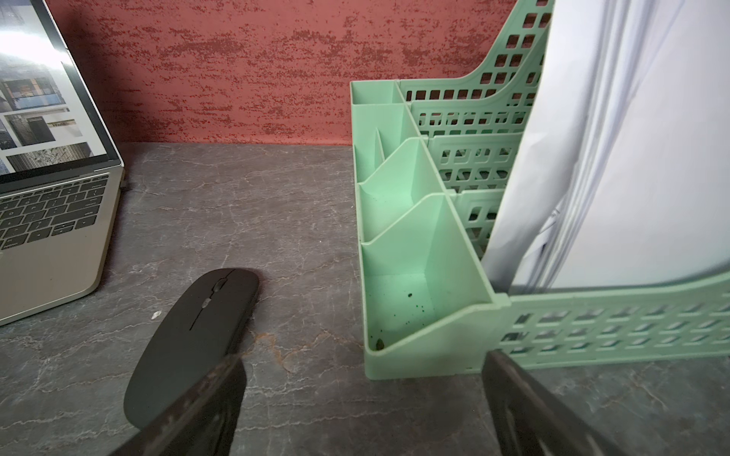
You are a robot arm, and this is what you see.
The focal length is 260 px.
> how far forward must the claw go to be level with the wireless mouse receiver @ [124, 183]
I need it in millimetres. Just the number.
266
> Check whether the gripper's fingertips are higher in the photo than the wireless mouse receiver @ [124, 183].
Nope
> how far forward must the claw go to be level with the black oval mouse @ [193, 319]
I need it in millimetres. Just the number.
83
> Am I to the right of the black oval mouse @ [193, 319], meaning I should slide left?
Yep
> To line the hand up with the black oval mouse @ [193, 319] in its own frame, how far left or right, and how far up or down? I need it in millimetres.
left: 132, down: 63
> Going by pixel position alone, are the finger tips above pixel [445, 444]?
Yep
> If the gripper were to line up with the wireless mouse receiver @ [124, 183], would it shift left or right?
left
